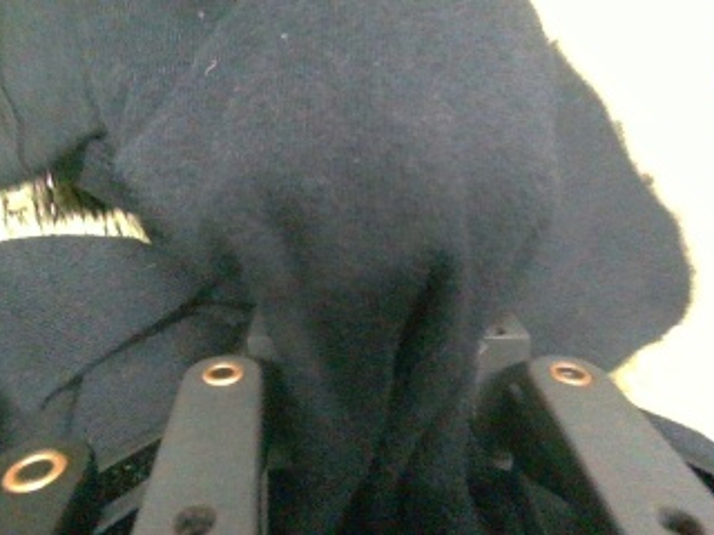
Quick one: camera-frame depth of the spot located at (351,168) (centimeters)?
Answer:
7.4 centimeters
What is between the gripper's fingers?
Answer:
A piece of dark, soft fabric is bunched up between the gripper's fingers.
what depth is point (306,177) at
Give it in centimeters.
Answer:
7.4 centimeters
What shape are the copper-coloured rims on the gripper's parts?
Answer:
Round, like rings
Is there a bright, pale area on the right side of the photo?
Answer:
Yes, there is.
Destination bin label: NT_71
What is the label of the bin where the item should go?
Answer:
NT_71
